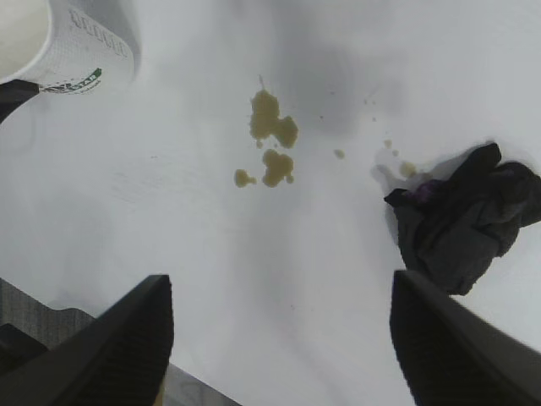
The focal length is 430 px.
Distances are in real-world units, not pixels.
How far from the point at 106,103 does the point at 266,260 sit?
22.1 cm

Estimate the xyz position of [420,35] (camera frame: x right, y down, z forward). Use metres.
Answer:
(0.098, -0.106, 0.293)

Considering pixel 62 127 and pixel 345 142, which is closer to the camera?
pixel 345 142

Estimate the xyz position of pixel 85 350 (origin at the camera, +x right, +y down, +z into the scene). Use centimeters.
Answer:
(-3.5, 2.9, 8.1)

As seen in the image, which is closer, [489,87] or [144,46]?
[489,87]

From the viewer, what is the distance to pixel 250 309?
15.42 inches

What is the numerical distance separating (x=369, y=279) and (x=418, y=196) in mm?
88

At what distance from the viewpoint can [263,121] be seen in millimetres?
355

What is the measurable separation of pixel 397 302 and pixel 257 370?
12.46 inches

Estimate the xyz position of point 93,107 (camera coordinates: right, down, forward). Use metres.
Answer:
(-0.179, -0.085, 0.434)

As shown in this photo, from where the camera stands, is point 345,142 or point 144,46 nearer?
point 345,142

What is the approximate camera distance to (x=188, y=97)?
38.4 centimetres

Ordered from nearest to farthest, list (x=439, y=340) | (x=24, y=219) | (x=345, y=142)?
(x=439, y=340) → (x=345, y=142) → (x=24, y=219)

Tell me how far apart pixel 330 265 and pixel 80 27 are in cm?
25.2

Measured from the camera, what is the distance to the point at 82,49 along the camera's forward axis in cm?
30.1

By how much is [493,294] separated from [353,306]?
101 mm

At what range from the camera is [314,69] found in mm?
329

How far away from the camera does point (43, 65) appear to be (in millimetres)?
276

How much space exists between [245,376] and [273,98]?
10.02 inches

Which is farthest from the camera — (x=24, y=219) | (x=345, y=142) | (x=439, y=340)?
(x=24, y=219)

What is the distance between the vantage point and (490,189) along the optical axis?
26.6cm

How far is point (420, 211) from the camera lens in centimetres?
26.8

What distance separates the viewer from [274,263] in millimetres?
374
